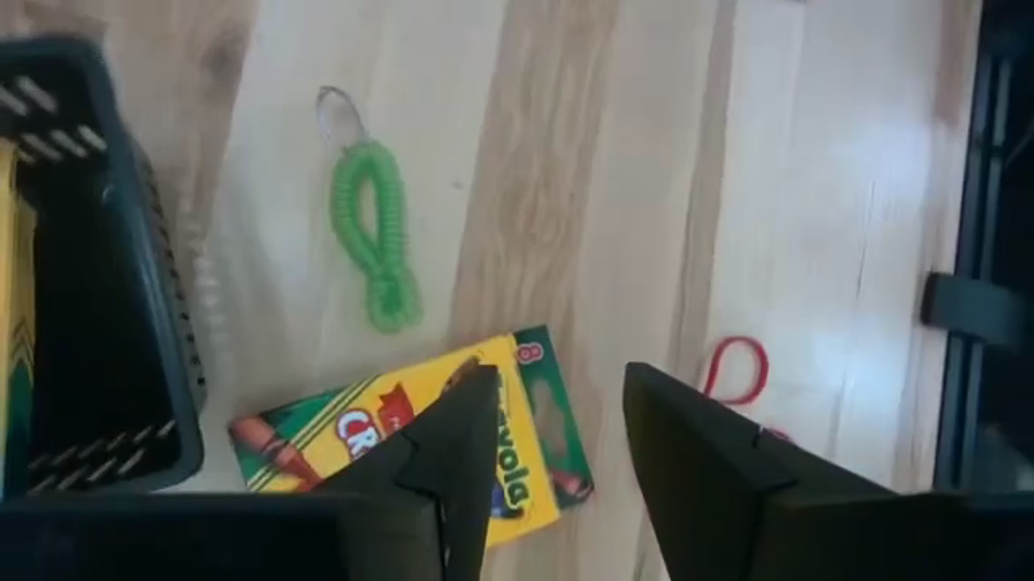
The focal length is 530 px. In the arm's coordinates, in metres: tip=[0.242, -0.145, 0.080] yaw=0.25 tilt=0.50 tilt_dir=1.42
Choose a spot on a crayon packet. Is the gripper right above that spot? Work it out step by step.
Crayon packet: at (428, 384)
Where the gripper would land: (497, 371)
Offset right in the image ≈ -0.026 m
Offset up in the image ≈ -0.004 m
Image right, in the arm's axes = (cos(yaw), sin(yaw)) = (cos(0.25), sin(0.25)) = (0.969, 0.247)
Image up, in the arm's axes = (-sin(yaw), cos(yaw)) = (-0.247, 0.969)
Move = offset right * image right + offset up * image up = -0.026 * (0.969, 0.247) + (-0.004) * (-0.247, 0.969) = (-0.024, -0.010) m
New position = tip + move = (0.242, -0.145) + (-0.024, -0.010) = (0.218, -0.155) m
Distance to move = sqrt((-0.024)^2 + (-0.010)^2) = 0.026 m
Lined up (within 0.02 m)? 0.026 >= 0.02, so no
